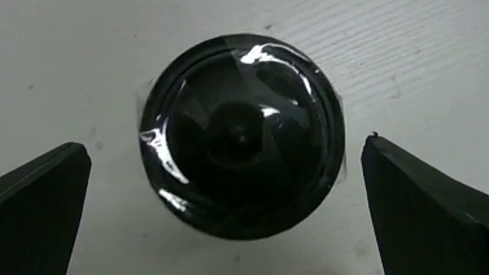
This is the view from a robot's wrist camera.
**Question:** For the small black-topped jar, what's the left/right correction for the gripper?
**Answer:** It comes to 0.6 cm right.

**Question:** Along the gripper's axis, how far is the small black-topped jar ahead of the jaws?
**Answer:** I'd say 0.5 cm.

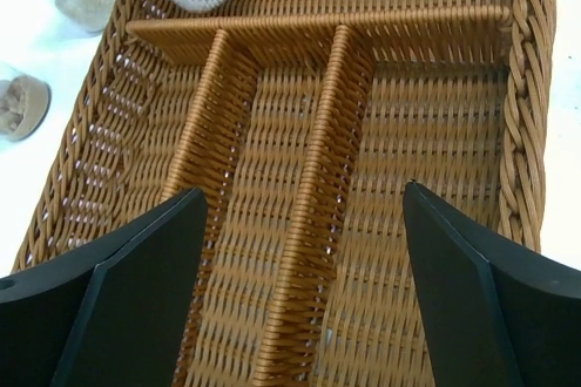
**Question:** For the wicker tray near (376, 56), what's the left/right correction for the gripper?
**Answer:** It comes to 4.1 cm right.

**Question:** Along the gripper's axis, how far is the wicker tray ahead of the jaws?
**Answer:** I'd say 13.7 cm.

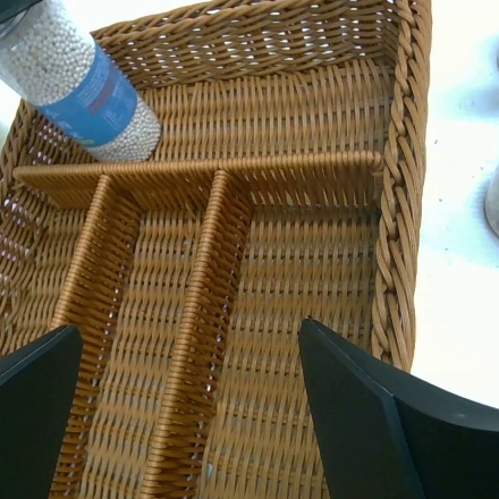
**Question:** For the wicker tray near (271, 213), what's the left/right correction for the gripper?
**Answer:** It comes to 5.0 cm right.

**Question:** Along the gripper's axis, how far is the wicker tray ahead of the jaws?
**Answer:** I'd say 13.4 cm.

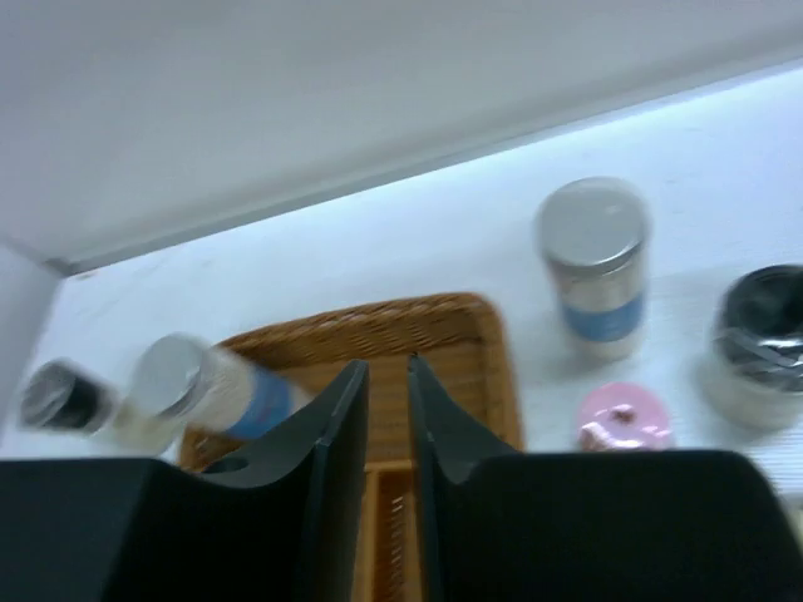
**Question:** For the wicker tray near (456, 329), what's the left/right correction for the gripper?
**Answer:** It comes to 4.9 cm right.

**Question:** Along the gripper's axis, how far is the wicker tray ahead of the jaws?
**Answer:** I'd say 16.6 cm.

